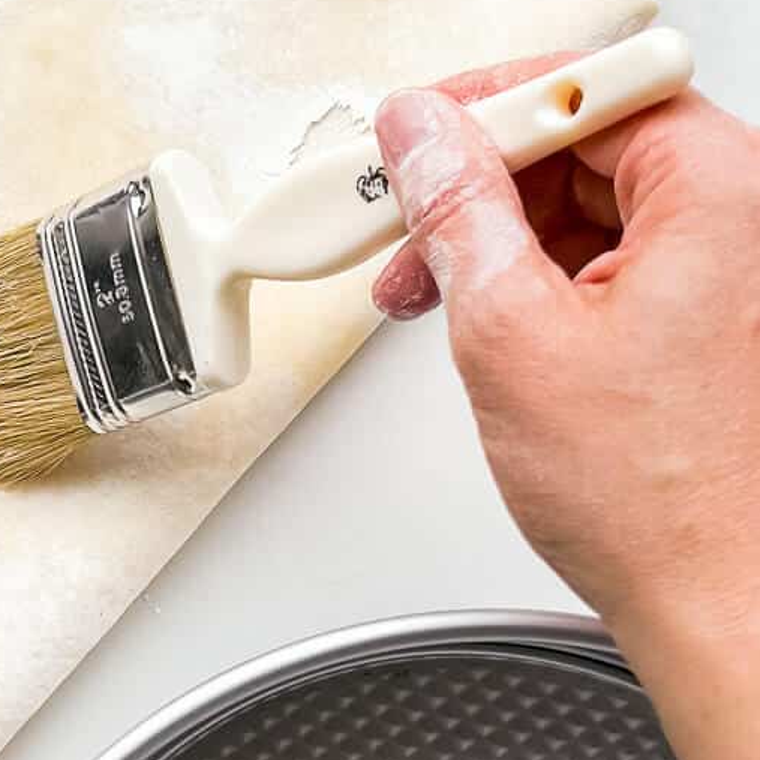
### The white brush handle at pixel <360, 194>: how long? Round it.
12 centimetres

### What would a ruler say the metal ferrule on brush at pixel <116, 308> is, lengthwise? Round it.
5 centimetres

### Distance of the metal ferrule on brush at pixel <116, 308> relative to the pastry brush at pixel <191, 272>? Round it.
2 centimetres

